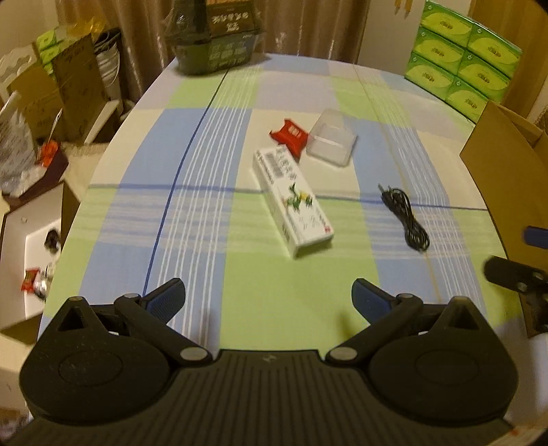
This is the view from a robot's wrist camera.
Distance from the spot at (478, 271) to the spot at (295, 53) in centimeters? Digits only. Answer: 138
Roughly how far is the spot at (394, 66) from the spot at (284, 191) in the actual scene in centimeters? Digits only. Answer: 95
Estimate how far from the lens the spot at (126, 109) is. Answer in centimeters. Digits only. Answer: 119
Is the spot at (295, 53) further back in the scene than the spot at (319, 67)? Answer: yes
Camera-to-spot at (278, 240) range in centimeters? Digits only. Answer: 24
